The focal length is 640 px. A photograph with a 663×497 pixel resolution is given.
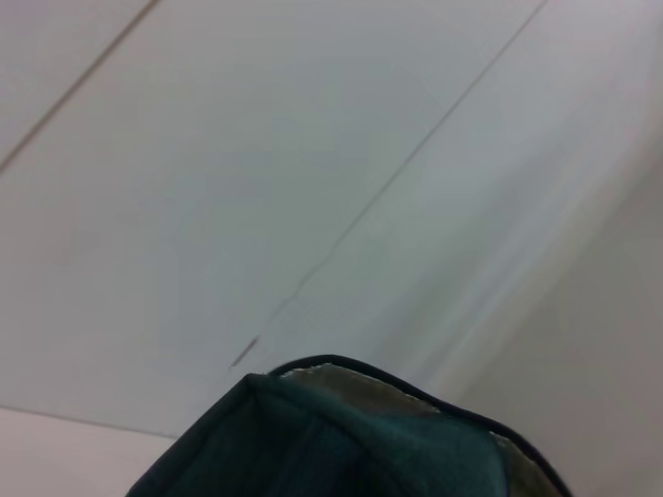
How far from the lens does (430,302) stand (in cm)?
97.4

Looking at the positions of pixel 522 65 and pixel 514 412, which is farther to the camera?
pixel 514 412

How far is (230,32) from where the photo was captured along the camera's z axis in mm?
419

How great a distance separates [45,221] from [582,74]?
0.732 m

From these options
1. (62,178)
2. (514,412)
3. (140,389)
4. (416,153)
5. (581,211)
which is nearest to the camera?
(62,178)

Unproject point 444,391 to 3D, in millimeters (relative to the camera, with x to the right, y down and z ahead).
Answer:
(237, 299, 1348)

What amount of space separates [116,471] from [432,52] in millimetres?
455

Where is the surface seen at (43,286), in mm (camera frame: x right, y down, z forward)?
(-194, 26, 435)

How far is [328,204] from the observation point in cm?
61.7

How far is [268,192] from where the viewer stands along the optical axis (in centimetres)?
54.0

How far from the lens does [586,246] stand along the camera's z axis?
4.987 feet

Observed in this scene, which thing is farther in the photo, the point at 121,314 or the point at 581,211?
the point at 581,211

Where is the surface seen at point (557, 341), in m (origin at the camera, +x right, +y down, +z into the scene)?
(0.526, 0.218, 1.512)

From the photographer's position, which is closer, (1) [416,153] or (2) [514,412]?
(1) [416,153]

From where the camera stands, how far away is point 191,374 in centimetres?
62.6

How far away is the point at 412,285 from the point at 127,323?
0.457m

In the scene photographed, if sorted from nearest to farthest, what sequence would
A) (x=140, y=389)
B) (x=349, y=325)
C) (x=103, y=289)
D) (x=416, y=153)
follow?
(x=103, y=289)
(x=140, y=389)
(x=416, y=153)
(x=349, y=325)

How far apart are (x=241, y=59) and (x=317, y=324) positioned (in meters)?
0.383

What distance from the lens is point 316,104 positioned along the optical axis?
51.9 cm

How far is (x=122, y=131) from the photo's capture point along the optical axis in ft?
1.325

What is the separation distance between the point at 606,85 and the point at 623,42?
6.8 cm

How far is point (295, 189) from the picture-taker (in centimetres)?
56.4

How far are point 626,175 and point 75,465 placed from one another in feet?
4.029
